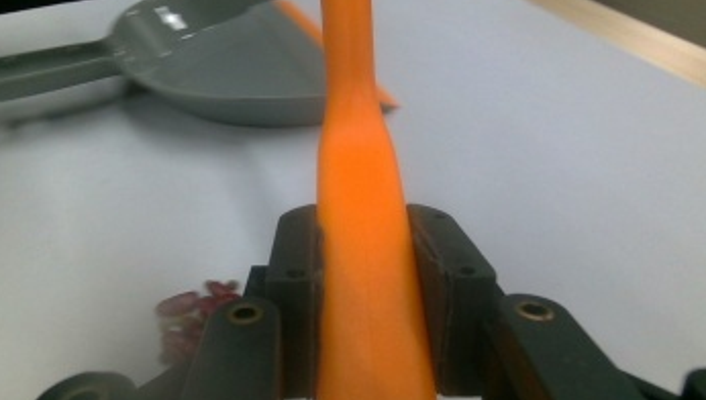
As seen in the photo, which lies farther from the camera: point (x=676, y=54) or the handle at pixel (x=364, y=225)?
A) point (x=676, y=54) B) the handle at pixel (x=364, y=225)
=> A) point (x=676, y=54)
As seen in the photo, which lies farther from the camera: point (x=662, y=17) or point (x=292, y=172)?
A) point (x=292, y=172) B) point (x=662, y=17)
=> B) point (x=662, y=17)
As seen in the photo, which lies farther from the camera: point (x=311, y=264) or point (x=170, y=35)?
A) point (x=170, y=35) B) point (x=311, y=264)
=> A) point (x=170, y=35)
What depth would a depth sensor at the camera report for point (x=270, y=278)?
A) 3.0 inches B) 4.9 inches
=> A) 3.0 inches
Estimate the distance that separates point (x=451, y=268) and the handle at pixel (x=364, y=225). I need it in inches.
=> 0.9 inches
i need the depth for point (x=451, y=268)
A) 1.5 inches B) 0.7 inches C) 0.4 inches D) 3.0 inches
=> D) 3.0 inches
